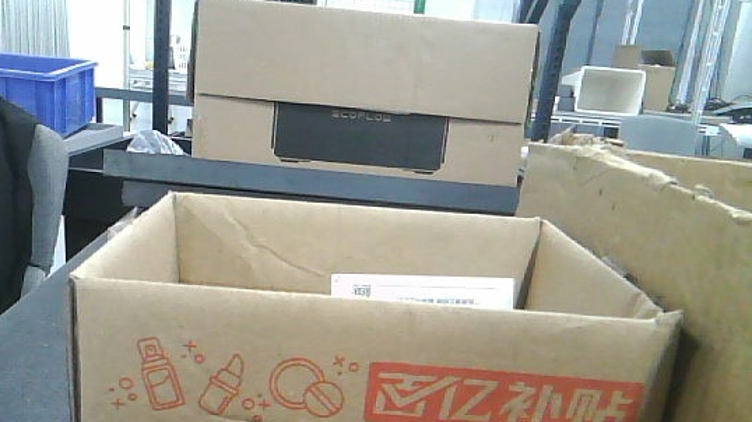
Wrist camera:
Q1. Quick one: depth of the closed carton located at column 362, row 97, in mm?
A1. 880 millimeters

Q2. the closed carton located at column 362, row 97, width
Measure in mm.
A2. 201 millimeters

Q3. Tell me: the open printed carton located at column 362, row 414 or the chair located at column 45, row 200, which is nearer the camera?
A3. the open printed carton

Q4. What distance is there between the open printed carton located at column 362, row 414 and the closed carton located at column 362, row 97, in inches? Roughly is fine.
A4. 28 inches

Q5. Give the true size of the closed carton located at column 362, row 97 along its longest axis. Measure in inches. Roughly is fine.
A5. 18 inches

